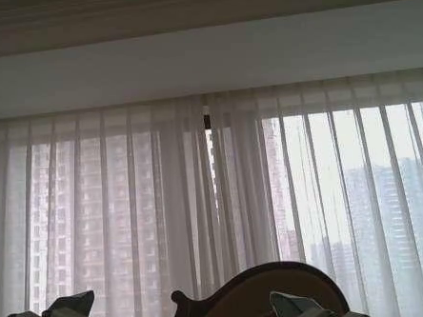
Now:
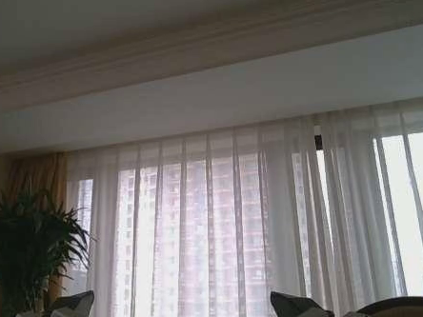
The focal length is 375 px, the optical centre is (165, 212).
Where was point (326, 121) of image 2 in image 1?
[213, 101]
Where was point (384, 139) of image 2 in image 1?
[264, 121]
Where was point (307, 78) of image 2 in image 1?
[192, 60]
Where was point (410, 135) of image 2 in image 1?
[285, 118]
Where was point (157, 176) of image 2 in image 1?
[50, 154]
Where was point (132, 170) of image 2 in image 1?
[23, 148]
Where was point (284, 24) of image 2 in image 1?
[168, 4]
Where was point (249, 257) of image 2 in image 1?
[143, 237]
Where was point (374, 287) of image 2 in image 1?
[254, 258]
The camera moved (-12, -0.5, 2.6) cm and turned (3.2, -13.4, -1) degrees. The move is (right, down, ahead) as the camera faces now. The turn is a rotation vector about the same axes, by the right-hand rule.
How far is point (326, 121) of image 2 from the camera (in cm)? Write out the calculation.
Match in image 1: (213, 101)
Lens distortion: small
With the camera's turn undone = (213, 101) rotated by (-3.2, 13.4, 1) degrees = (307, 119)
Parallax in x = 307 − 326 = -19 px
Pixels from centre = 307 − 165 = 142 px
Depth = (focal length × move right − pixels from centre × move ahead) / parallax = (375 × (-12) − 142 × 2.6) / (-19) = (-4500 − 369.2) / (-19) = -4869.2 / (-19) = 256.3 cm
